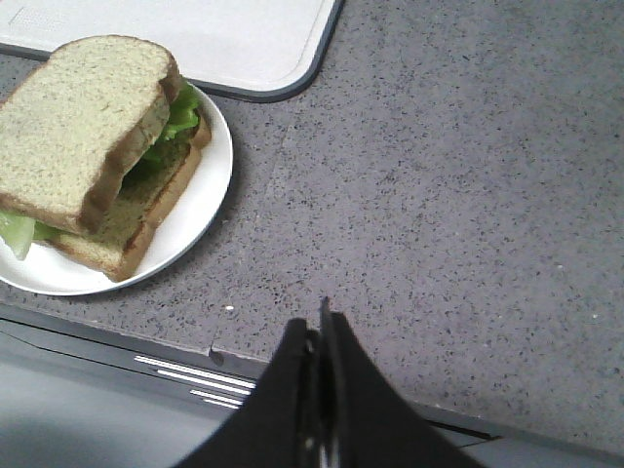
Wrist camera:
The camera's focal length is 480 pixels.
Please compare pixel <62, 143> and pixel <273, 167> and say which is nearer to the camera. pixel <62, 143>
